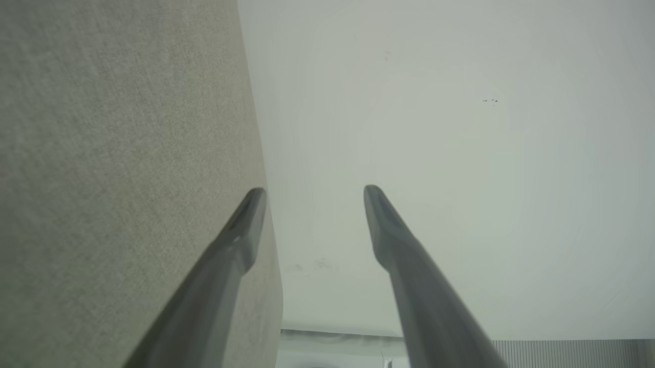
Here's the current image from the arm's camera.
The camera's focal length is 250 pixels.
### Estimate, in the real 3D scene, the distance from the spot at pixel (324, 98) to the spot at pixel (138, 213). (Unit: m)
My estimate is 0.498 m.

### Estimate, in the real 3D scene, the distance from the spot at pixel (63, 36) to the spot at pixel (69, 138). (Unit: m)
My estimate is 0.048 m.

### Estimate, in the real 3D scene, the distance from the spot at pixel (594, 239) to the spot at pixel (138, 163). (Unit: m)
My estimate is 1.145 m.

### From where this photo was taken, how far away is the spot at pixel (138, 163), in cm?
I'd estimate 15.5 cm.

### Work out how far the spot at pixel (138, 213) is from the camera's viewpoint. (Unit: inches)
That's 6.2 in.

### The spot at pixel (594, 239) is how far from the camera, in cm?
About 73.5 cm.

